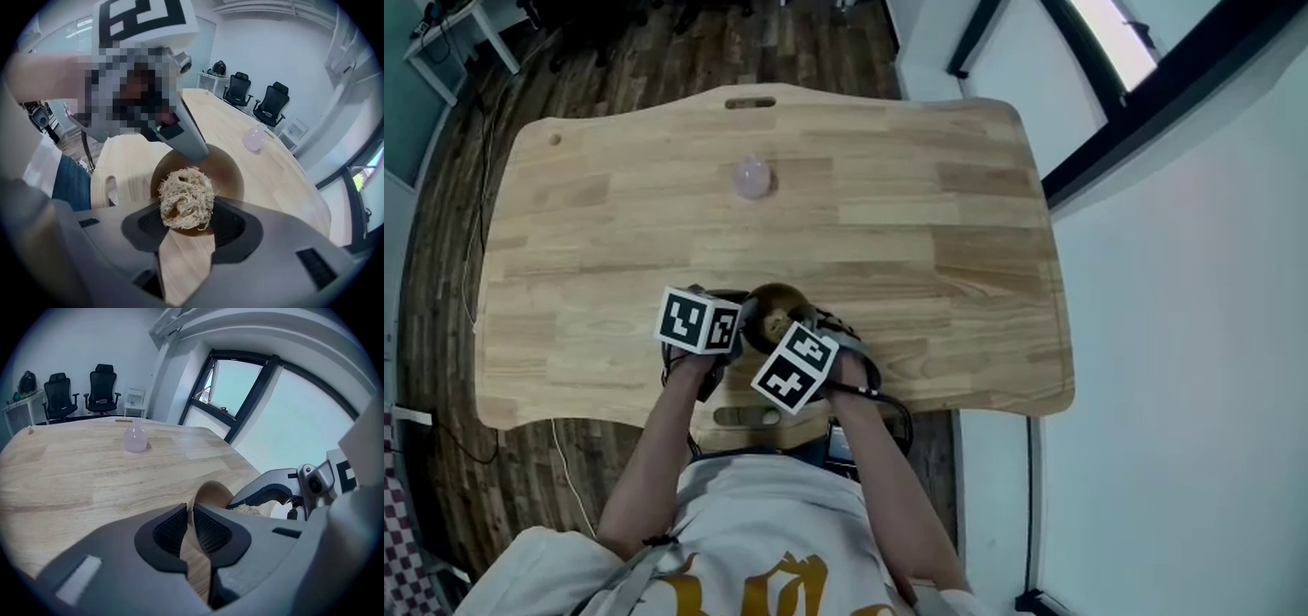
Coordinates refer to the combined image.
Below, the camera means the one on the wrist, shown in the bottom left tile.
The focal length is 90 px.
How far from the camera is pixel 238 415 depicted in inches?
32.37

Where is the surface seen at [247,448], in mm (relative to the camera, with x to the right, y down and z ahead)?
(616, -131, 894)

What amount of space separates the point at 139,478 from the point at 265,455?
104.8 cm

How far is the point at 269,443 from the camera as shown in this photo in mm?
725

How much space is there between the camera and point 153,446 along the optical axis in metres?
0.310

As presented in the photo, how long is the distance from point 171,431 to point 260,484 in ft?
1.483

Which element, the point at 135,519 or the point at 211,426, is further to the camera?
the point at 211,426

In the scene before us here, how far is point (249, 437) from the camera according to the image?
864mm

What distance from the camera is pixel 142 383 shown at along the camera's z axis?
1.428 metres

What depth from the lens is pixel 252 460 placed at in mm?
871

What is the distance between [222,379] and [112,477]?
5.447 feet

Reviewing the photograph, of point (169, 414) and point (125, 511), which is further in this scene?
point (169, 414)

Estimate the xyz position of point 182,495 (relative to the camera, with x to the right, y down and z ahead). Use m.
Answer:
(-0.022, 0.086, 0.214)

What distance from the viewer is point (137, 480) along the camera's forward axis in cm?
19.3

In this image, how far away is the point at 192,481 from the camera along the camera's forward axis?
262 mm

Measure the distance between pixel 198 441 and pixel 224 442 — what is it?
31.7 centimetres

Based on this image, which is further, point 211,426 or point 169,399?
point 169,399

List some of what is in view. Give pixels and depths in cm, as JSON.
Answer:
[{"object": "scrubber", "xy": [246, 508], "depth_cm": 9.9}]
